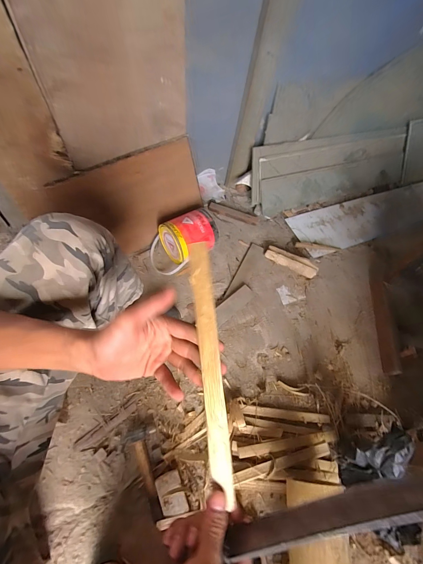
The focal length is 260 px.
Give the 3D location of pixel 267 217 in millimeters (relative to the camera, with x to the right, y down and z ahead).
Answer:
(242, -280, 1120)

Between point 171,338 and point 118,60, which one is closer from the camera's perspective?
point 171,338

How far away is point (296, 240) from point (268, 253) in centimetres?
18.1

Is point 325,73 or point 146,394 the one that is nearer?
point 146,394

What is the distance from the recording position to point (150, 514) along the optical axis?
58.6 cm

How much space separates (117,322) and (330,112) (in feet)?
4.09

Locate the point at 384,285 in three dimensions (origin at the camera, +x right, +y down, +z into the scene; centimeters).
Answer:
(64.3, 1.1, 96.4)

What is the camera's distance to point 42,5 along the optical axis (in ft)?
1.61

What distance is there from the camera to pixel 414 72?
1.14 meters

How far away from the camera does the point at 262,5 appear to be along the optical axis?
0.74m

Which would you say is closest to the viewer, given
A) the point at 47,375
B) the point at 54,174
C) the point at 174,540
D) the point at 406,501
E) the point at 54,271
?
the point at 406,501

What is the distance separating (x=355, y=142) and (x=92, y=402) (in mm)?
1466

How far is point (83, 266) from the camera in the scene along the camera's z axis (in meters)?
0.36

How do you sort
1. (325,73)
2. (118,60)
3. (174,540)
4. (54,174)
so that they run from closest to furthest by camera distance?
(174,540) → (118,60) → (54,174) → (325,73)

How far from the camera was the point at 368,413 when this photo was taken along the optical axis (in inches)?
29.30

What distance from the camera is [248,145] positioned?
1.03 meters

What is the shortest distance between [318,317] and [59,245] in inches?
32.45

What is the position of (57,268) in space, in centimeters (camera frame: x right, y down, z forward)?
(-20.5, -1.8, 34.8)

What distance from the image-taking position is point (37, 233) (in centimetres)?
34.8

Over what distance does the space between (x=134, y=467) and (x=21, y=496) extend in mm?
326

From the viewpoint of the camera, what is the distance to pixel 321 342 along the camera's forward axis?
864 millimetres

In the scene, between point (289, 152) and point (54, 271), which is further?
point (289, 152)

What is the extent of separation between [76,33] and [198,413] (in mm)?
929
